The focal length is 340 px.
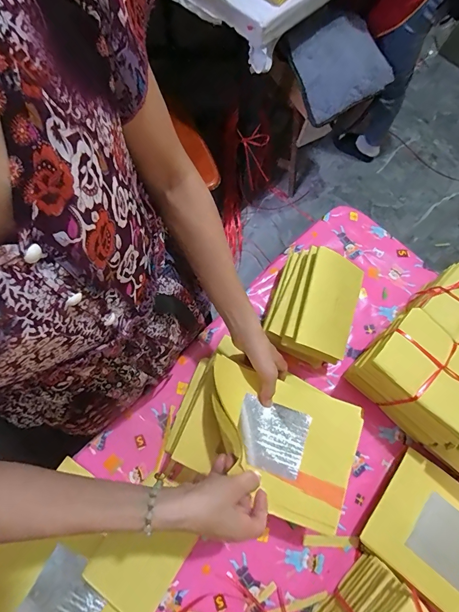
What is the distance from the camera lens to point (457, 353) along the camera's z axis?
0.52 m

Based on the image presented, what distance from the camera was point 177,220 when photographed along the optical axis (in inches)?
16.56

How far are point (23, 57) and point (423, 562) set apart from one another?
0.72 m

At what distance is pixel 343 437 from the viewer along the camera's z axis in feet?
1.64

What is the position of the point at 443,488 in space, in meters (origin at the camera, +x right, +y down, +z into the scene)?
(0.334, 0.284, 0.541)

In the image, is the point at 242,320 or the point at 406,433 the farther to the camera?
the point at 406,433

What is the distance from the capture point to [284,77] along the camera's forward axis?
112.2 centimetres

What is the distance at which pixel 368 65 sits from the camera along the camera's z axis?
101.8cm

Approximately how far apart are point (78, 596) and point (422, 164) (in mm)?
1943

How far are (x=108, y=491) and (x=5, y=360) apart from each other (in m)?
0.19

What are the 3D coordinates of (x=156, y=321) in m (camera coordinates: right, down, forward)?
(-0.094, 0.019, 0.443)

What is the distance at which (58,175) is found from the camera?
0.21m

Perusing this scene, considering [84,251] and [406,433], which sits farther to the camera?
[406,433]

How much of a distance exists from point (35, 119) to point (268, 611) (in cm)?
66.6

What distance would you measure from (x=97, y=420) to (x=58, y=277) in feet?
1.05

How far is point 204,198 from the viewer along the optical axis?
1.364 feet

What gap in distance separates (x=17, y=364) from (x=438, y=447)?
584 mm

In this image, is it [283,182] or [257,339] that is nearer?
[257,339]

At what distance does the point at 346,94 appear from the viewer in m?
0.99

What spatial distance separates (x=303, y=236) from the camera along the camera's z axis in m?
0.71

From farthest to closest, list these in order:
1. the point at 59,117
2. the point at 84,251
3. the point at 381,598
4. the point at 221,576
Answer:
the point at 221,576 > the point at 381,598 > the point at 84,251 > the point at 59,117

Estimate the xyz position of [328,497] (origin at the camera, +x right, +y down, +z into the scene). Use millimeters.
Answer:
(136, 261, 476)

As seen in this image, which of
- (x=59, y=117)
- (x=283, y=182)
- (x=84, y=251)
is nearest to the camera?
(x=59, y=117)
